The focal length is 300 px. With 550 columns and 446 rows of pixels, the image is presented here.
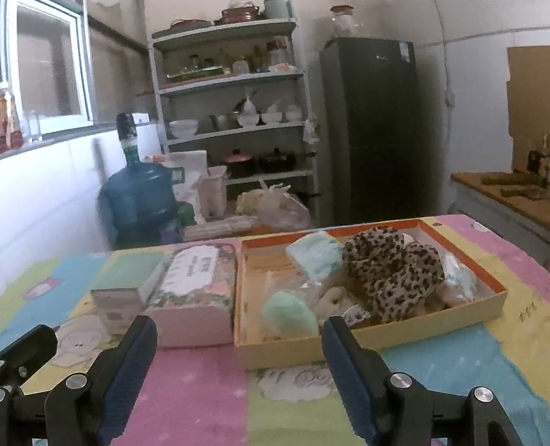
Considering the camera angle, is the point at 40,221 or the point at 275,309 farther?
the point at 40,221

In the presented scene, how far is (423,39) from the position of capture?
1.690 metres

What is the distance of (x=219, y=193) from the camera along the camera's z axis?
151.9 cm

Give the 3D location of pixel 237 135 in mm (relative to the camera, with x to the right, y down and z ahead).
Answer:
(-265, -643, 2137)

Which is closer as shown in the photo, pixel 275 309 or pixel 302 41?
pixel 275 309

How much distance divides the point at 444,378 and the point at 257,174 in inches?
78.41

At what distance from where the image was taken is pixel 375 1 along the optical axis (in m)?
1.963

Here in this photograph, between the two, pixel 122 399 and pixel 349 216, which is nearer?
pixel 122 399

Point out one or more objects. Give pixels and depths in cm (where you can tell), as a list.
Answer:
- mint-topped box [123,291]: 28.1 cm
- floral tissue pack [194,292]: 27.8 cm
- striped cartoon tablecloth [198,395]: 22.5 cm
- small plush [333,298]: 28.6 cm
- shallow orange-rimmed cardboard tray [487,298]

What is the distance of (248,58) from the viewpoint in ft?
6.650

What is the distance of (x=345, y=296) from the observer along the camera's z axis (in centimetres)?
28.7

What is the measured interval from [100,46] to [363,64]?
1618mm

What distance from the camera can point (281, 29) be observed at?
6.047 ft

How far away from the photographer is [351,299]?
0.288m

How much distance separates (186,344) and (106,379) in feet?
0.740

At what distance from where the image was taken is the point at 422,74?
1843 millimetres

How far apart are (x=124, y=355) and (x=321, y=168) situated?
2.286 m

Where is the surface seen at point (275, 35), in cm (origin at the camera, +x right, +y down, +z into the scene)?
(4.5, -143.2, 198.4)
